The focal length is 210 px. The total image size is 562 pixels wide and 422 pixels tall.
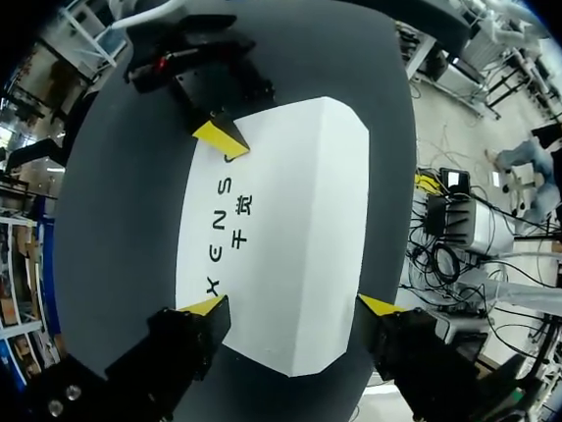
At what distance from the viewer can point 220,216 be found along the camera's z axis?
15.7cm

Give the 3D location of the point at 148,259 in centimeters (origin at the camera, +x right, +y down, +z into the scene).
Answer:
(-17.9, 6.1, 23.1)

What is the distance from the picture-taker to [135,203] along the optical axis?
24.4 cm

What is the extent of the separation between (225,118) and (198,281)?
12.6cm

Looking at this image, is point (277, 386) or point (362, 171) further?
point (277, 386)

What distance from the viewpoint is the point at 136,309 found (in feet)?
0.729

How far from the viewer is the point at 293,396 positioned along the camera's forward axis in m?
0.188

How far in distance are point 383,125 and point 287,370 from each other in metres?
0.285

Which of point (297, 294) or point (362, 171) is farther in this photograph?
point (362, 171)

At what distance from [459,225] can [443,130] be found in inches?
28.49

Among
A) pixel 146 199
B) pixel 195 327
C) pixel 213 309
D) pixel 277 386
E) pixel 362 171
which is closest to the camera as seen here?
pixel 195 327

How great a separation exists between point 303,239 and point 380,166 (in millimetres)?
166

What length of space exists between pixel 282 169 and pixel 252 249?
57 millimetres

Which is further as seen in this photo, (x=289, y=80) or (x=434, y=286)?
(x=434, y=286)

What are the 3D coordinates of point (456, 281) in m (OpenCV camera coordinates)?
(0.877, 0.333, 0.709)

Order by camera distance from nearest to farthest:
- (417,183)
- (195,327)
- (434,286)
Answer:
1. (195,327)
2. (434,286)
3. (417,183)

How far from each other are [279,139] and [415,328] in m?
0.138

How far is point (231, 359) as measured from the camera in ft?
0.666

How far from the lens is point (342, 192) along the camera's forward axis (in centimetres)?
13.1

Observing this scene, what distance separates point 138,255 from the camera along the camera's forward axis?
0.764ft

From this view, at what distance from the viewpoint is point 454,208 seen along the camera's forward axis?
754 millimetres

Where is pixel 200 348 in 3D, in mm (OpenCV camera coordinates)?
(-35, 57, 68)

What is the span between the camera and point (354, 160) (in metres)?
0.141
